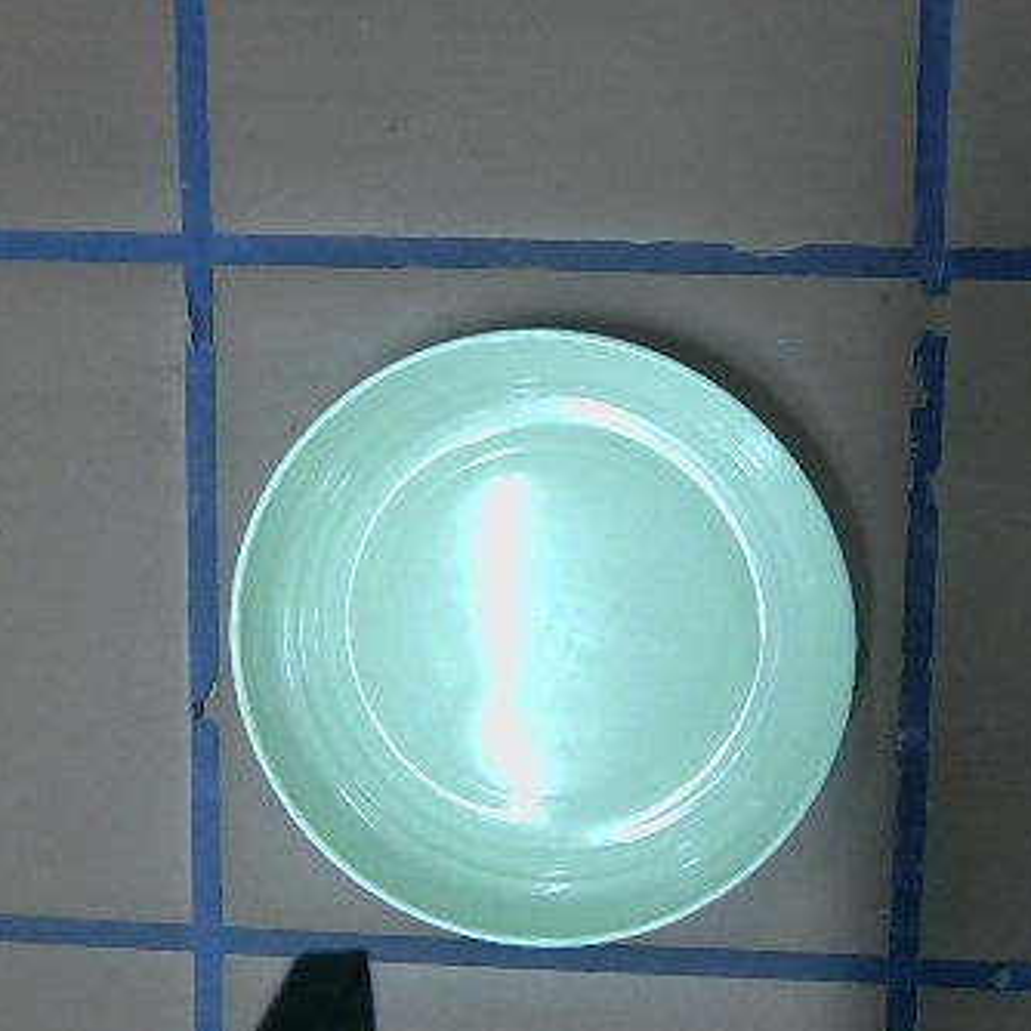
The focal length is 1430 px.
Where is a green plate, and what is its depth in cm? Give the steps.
Location: (547, 628)
Edges: (229, 637), (856, 637)
Span in pixels = 856 - 229 = 627 px
True span ≈ 20.6 cm
Distance = focal length × true span / span in pixels = 1430 × 20.6 / 627 = 47.0 cm
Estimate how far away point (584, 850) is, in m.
0.485
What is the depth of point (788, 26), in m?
0.454
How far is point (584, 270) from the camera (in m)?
0.467
